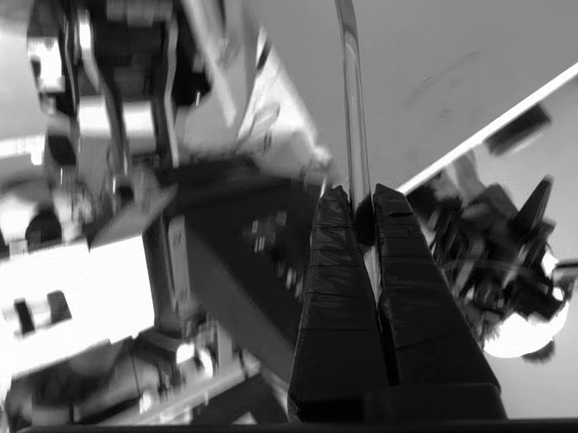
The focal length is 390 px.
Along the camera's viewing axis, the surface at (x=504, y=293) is 52.5 cm out.
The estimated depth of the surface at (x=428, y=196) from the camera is 61.3 cm.
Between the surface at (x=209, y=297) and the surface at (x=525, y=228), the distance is 42.5 cm.
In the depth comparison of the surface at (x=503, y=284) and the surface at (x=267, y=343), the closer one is the surface at (x=267, y=343).
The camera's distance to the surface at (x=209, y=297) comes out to 45.2 cm.
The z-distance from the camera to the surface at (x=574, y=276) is 46.7 cm.
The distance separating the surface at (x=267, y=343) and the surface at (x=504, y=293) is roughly 36.2 cm.
